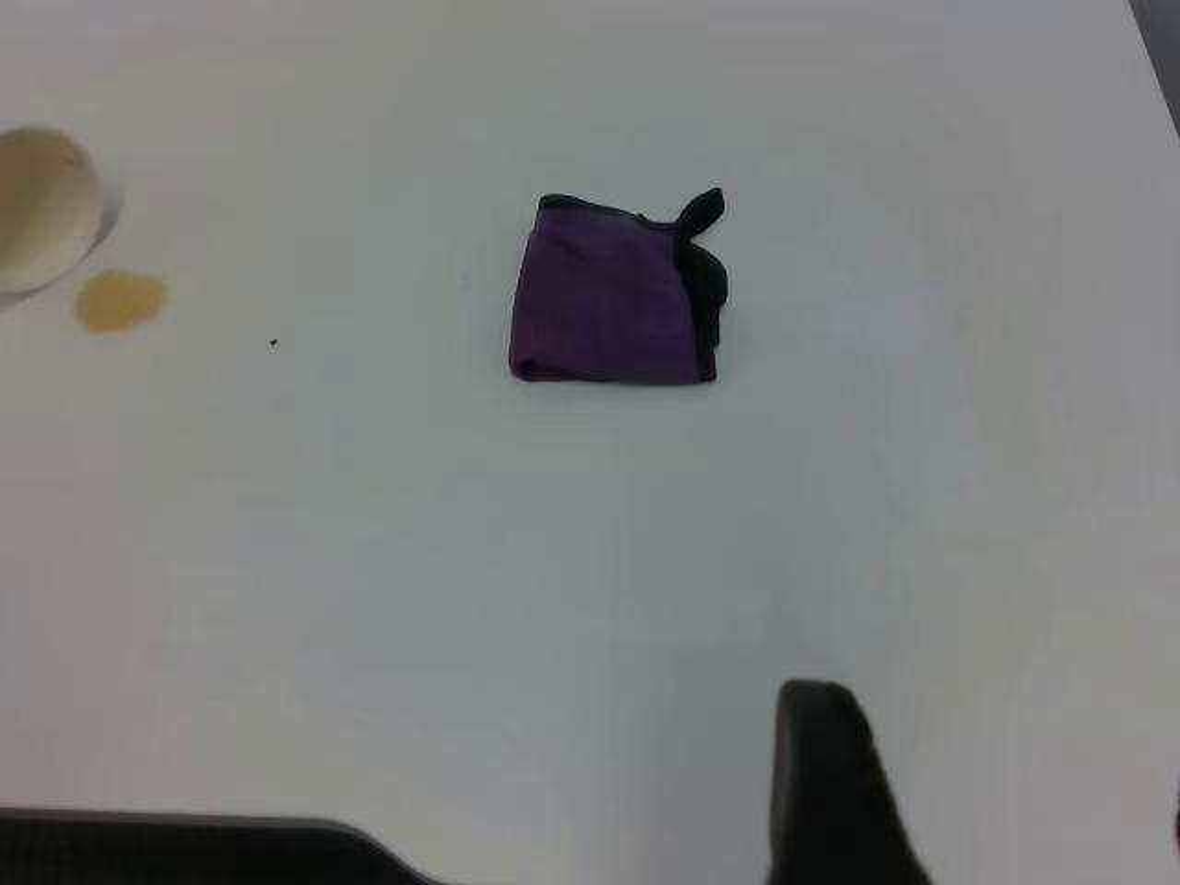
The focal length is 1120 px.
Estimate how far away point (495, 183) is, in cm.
67.2
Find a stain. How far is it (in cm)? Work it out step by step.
Position in the image: (120, 299)
Edge pixels: (76, 301), (165, 301)
Apparent size = 165 - 76 = 89 px
Physical size ≈ 4.8 cm
Depth = focal length · physical size / apparent size = 1120 · 4.8 / 89 = 60.4 cm
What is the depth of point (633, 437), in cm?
57.4
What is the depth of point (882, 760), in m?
0.49
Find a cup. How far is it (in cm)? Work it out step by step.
Position in the image: (50, 194)
Edge pixels: (51, 129), (51, 281)
Apparent size = 281 - 129 = 152 px
Physical size ≈ 8.5 cm
Depth = focal length · physical size / apparent size = 1120 · 8.5 / 152 = 62.6 cm
